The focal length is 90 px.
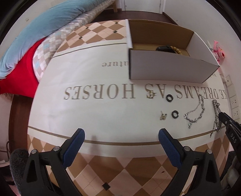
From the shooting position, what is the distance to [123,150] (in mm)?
130

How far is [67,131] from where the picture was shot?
0.477 ft

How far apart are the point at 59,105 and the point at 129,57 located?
0.162 meters

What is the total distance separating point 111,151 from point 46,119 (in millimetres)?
158

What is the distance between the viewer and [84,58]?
7.86 inches

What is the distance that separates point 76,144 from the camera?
0.279 feet

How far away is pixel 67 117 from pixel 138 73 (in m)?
0.152

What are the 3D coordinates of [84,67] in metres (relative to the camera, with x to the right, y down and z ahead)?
(-0.084, -0.081, 0.190)

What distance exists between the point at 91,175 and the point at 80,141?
80 mm

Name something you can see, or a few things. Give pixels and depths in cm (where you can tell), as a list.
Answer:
- black watch (164, 48): 15.1 cm
- white cardboard box (168, 70): 13.5 cm
- thin silver bracelet (195, 111)
- blue quilt (38, 28)

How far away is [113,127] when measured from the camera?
5.63 inches

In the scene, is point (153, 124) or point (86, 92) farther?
point (86, 92)

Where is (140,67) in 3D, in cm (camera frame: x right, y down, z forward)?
(3.0, -5.4, 13.4)

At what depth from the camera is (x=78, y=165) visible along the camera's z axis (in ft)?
0.405

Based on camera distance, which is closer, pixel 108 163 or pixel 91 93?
pixel 108 163

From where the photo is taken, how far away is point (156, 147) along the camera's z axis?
0.127 metres

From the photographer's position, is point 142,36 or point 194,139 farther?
point 142,36

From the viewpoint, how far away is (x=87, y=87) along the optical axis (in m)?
0.171
